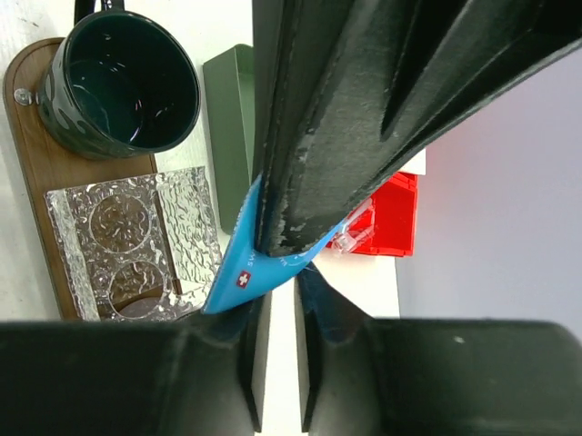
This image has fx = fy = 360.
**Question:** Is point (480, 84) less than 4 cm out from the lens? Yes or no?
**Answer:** No

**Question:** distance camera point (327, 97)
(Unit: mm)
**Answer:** 61

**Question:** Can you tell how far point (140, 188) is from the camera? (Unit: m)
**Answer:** 0.234

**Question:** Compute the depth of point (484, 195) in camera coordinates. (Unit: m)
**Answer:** 0.623

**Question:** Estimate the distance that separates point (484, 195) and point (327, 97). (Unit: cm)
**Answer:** 65.4

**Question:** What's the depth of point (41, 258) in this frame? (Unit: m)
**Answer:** 0.282

